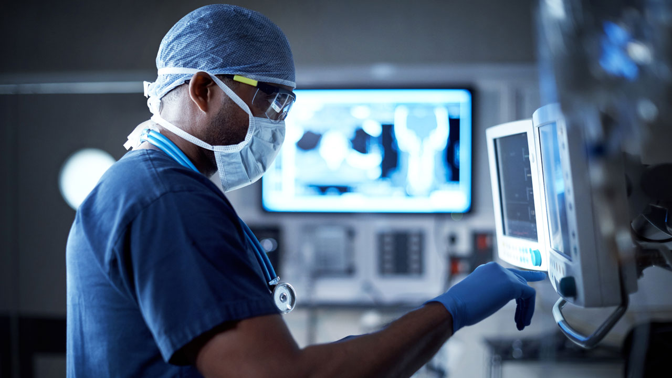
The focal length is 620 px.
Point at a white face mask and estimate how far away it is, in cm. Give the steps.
Position in the image: (233, 155)
Edge pixels: (150, 97), (272, 162)
Apparent size = √((272 - 150)² + (162 - 97)²) = 138 px
Actual size ≈ 23.5 cm
Distance = focal length × actual size / apparent size = 620 × 23.5 / 138 = 105.6 cm
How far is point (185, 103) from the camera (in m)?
0.99
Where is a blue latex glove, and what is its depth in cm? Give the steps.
Position in the image: (491, 294)
Edge pixels: (427, 301), (544, 279)
Apparent size = √((544 - 427)² + (301 - 279)²) = 119 px
Actual size ≈ 18.4 cm
Distance = focal length × actual size / apparent size = 620 × 18.4 / 119 = 95.9 cm
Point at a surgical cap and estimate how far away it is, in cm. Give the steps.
Position in the image: (224, 47)
Edge pixels: (158, 50), (289, 45)
Apparent size = √((289 - 158)² + (50 - 45)²) = 131 px
Actual size ≈ 21.1 cm
Distance = focal length × actual size / apparent size = 620 × 21.1 / 131 = 99.9 cm
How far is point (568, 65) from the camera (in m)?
0.73
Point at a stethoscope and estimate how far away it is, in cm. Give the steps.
Position in the image: (262, 259)
Edge pixels: (148, 128), (294, 304)
Apparent size = √((294 - 148)² + (304 - 128)²) = 229 px
Actual size ≈ 36.3 cm
Distance = focal length × actual size / apparent size = 620 × 36.3 / 229 = 98.3 cm
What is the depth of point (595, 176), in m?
0.78
